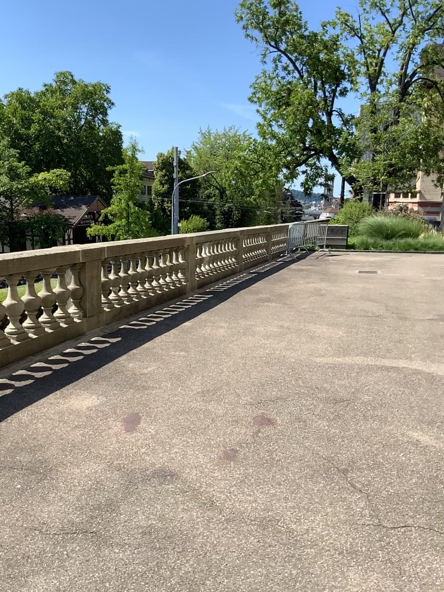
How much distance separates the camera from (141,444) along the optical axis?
3.21 m

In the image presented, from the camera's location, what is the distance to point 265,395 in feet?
13.4

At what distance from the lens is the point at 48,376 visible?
15.0 ft

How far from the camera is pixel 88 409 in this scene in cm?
381

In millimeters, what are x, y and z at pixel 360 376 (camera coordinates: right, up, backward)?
(1257, -787, -4430)

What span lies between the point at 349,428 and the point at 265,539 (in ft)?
4.49

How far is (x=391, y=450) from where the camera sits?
122 inches

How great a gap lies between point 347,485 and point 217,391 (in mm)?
1676

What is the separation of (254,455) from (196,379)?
1.55m

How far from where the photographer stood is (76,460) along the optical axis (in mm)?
3027

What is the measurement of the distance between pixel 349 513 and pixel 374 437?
934 millimetres

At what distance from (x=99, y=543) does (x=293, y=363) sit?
9.73 ft

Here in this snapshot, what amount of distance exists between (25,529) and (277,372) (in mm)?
2758

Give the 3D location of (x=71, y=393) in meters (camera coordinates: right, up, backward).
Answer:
(-1.27, -0.88, -4.18)

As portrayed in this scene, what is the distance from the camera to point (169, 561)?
2125 millimetres

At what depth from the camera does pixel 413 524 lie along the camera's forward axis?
2367 millimetres

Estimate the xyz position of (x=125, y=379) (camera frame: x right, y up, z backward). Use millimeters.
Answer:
(-885, -826, -4531)

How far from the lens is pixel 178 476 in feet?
9.24
